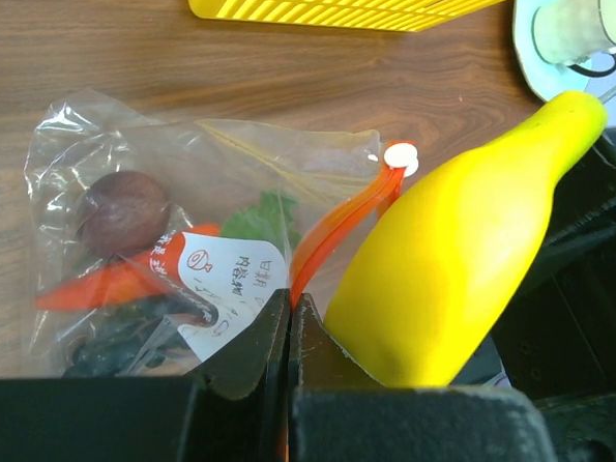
For this image, is the camera closer to pixel 50,324 or not, when compared with pixel 341,335? Yes or no?
No

the camera and pixel 414,321 more than 1.6 inches apart? Yes or no?
Yes

Find out if pixel 79,84 is farther than 4.8 inches from the camera
Yes or no?
Yes

is the camera less than 7 inches away from pixel 105,98
Yes or no?
No

Checking: how far is pixel 143,127 from my camera right now in inches? Reply in plain English.
Its depth is about 12 inches.

Along the viewing direction, how far away is pixel 136,173 in inches? Reply in plain English.
Pixel 136,173 sits about 12 inches away.

